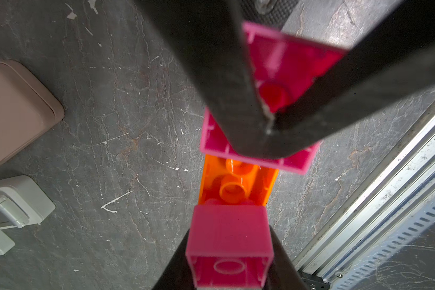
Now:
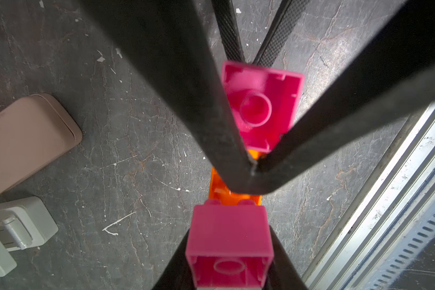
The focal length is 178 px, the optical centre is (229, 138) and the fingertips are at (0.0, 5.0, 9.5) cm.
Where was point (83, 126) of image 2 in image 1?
[63, 100]
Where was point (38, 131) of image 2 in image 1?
[9, 106]
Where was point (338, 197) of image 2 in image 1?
[348, 177]
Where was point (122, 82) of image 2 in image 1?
[102, 46]
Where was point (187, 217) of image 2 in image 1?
[187, 196]
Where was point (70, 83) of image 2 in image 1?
[39, 47]
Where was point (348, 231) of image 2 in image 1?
[354, 210]
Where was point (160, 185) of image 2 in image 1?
[157, 165]
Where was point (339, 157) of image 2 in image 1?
[355, 136]
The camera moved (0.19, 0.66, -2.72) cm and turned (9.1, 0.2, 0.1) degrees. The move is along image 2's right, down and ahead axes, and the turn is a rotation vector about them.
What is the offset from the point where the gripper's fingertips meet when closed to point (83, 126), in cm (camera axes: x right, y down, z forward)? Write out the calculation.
In image 1: (63, 100)
Lens distortion: small
Corrected for the turn = (63, 100) rotated by (-9.1, -0.2, -0.1) degrees = (65, 129)
Parallax in x = 65 - 83 = -18 px
Pixels from centre = 65 - 229 = -164 px
Depth = (focal length · move right - pixels from centre · move ahead) / parallax = (178 · 0.19 - (-164) · (-2.72)) / (-18) = (33.82 - 446.08) / (-18) = -412.26 / (-18) = 22.9 cm
Right of the camera = (x - centre x) · depth / focal length = (83 - 229) · 22.9 / 178 = -18.8 cm
Down from the camera = (y - centre y) · depth / focal length = (126 - 138) · 22.9 / 178 = -1.5 cm
Offset = (right, down, depth) - fingertips = (-18.8, -1.5, 22.9) - (0.0, 5.0, 9.5) = (-18.8, -6.5, 13.4) cm
Between the fingers? no
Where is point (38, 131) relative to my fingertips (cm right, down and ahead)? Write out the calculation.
In image 1: (9, 106)
Lens distortion: small
Corrected for the turn = (9, 106) rotated by (-9.1, -0.2, -0.1) degrees = (11, 135)
Parallax in x = 11 - 38 = -27 px
Pixels from centre = 11 - 229 = -218 px
Depth = (focal length · move right - pixels from centre · move ahead) / parallax = (178 · 0.19 - (-218) · (-2.72)) / (-27) = (33.82 - 592.96) / (-27) = -559.14 / (-27) = 20.7 cm
Right of the camera = (x - centre x) · depth / focal length = (38 - 229) · 20.7 / 178 = -22.2 cm
Down from the camera = (y - centre y) · depth / focal length = (131 - 138) · 20.7 / 178 = -0.8 cm
Offset = (right, down, depth) - fingertips = (-22.2, -0.8, 20.7) - (0.0, 5.0, 9.5) = (-22.2, -5.8, 11.2) cm
Between the fingers? no
